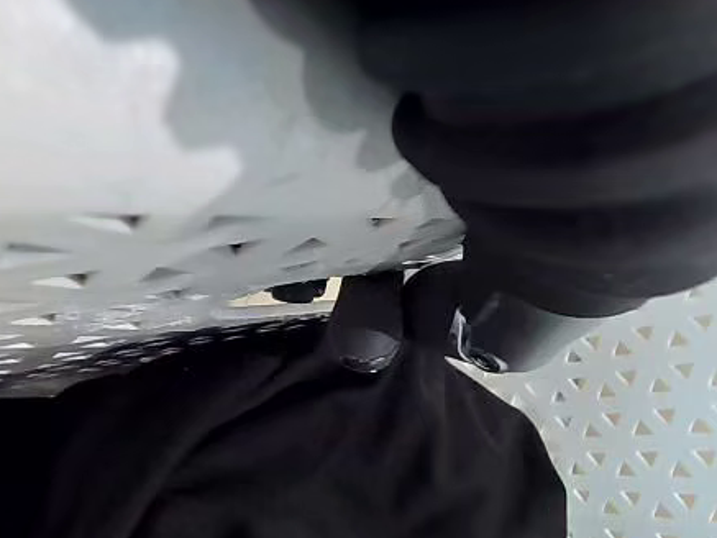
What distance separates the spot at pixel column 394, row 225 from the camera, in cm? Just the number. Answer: 9.2
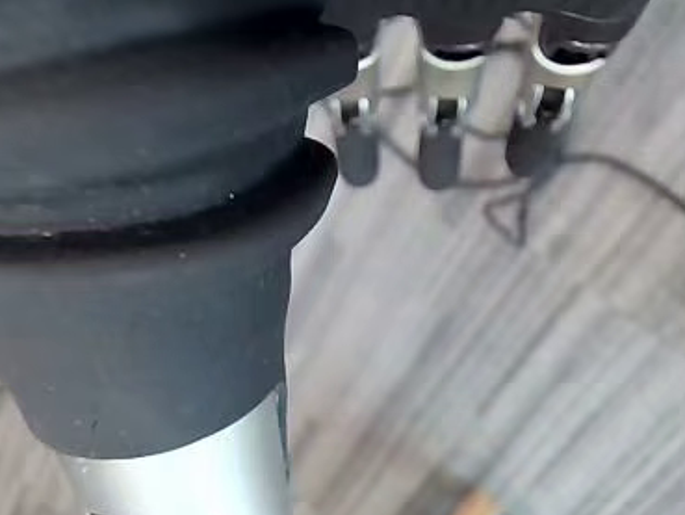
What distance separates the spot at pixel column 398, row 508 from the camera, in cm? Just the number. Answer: 70.4
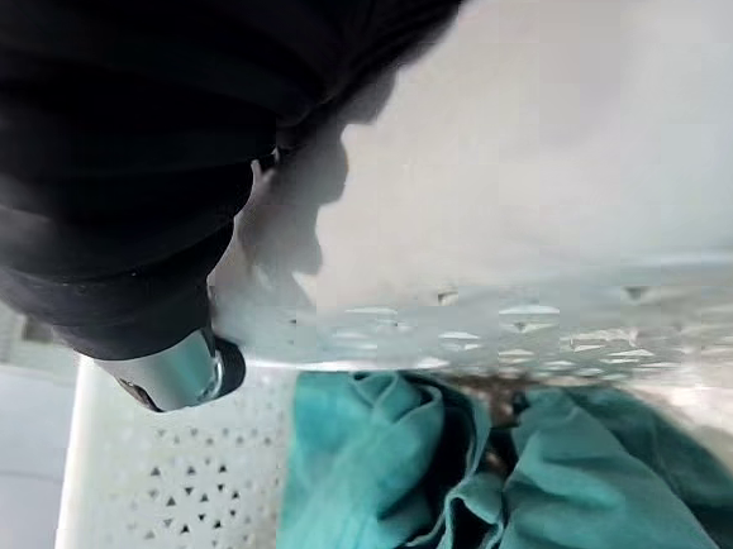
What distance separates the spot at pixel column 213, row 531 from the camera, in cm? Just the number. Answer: 19.1
